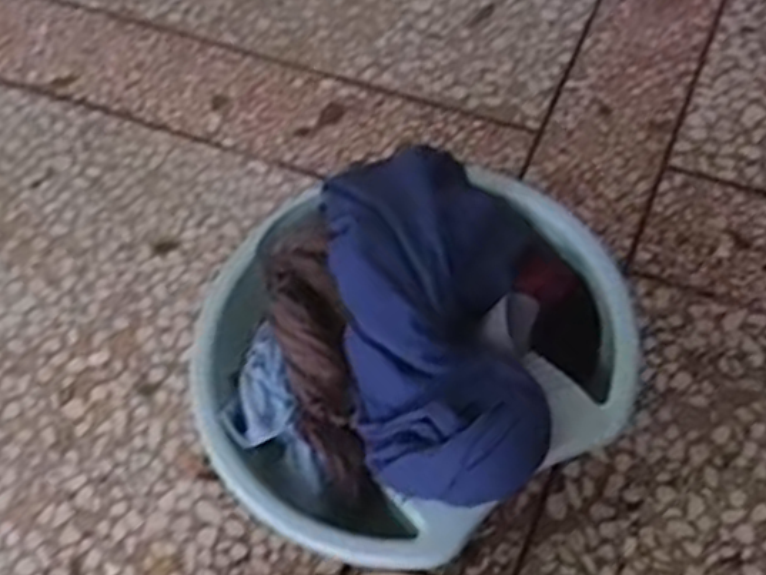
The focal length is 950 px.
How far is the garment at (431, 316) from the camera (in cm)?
74.6
